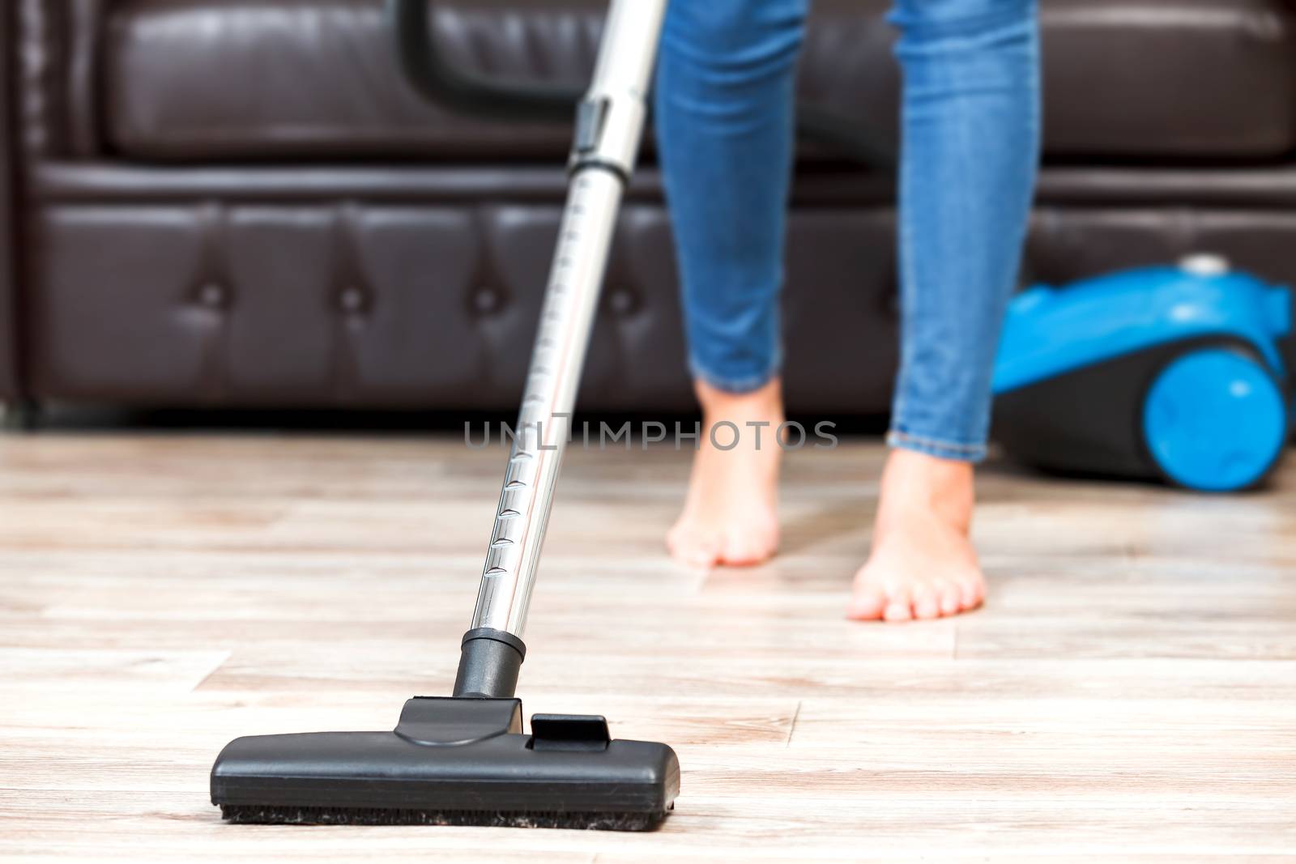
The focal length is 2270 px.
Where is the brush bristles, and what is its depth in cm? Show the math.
Location: (434, 816)
Edges: (220, 812), (660, 820)
Size in the image = sqrt((660 - 220)^2 + (820 - 812)^2) = 440 px
Physical size: about 28.9 cm
Depth = focal length * physical size / size in the image = 2270 * 28.9 / 440 = 149.1 cm
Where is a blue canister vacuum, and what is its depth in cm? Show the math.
Location: (1150, 375)
Edges: (995, 382), (1287, 372)
Size in the image = sqrt((1287 - 995)^2 + (382 - 372)^2) = 292 px
Physical size: about 31.0 cm
Depth = focal length * physical size / size in the image = 2270 * 31.0 / 292 = 241.0 cm
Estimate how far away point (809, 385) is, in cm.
270.0
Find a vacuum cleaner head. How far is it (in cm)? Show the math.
Location: (453, 771)
Edges: (211, 775), (678, 771)
Size in the image = sqrt((678 - 211)^2 + (775 - 771)^2) = 467 px
Physical size: about 30.3 cm
Depth = focal length * physical size / size in the image = 2270 * 30.3 / 467 = 147.3 cm
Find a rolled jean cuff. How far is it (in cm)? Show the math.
Location: (937, 447)
Edges: (887, 438), (984, 455)
Size in the image = sqrt((984 - 887)^2 + (455 - 438)^2) = 98 px
Physical size: about 8.6 cm
Depth = focal length * physical size / size in the image = 2270 * 8.6 / 98 = 199.2 cm
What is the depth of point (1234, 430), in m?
2.36
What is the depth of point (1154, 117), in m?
2.60
